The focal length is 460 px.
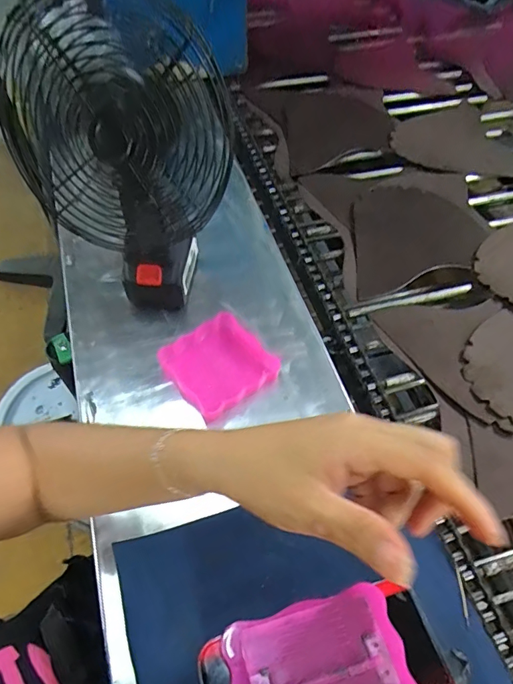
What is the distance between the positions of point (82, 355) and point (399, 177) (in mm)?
588

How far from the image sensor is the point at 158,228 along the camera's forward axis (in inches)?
21.64

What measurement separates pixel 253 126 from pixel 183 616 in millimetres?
827

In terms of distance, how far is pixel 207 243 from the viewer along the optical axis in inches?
26.41

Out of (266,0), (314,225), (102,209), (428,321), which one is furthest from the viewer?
(266,0)

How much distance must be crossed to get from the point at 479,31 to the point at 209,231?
0.89m

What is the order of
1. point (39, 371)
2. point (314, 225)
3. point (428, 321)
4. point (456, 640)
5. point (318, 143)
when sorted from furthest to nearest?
1. point (39, 371)
2. point (318, 143)
3. point (314, 225)
4. point (428, 321)
5. point (456, 640)

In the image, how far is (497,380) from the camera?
548 millimetres

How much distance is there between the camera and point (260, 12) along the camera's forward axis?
1.19m

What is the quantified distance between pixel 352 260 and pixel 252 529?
0.41m

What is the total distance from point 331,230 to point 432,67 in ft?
1.88

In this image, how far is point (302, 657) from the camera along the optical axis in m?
0.25

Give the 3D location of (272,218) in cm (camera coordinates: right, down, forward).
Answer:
(2.4, -18.2, 73.6)

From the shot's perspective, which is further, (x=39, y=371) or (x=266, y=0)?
(x=266, y=0)

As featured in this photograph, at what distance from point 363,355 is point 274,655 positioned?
0.39 m

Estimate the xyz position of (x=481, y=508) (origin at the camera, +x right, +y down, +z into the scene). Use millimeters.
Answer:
(96, 72, 187)

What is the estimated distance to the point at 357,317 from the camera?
0.62 meters

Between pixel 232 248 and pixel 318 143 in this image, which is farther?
pixel 318 143

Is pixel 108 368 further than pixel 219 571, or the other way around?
pixel 108 368

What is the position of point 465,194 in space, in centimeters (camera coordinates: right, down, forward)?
(33.3, -22.7, 77.0)

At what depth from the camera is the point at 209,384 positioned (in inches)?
20.90

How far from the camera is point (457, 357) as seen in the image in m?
0.57

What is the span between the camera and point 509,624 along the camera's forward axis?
0.39m
